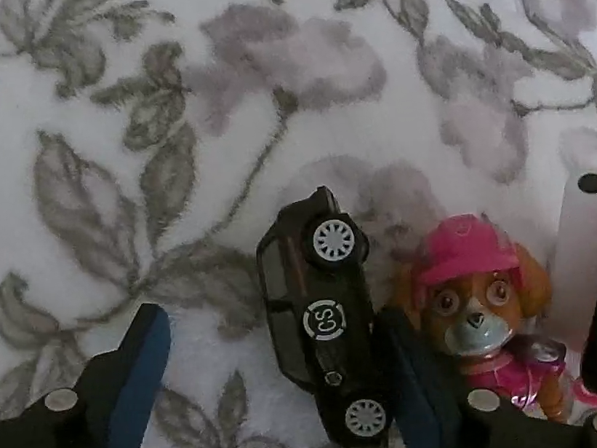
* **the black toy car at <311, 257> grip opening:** 2.5 cm.
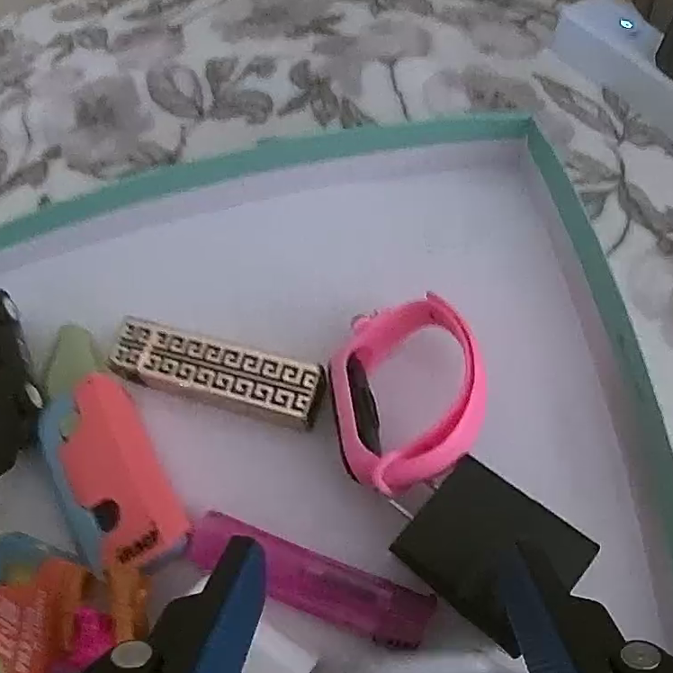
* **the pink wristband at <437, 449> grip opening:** 4.7 cm.
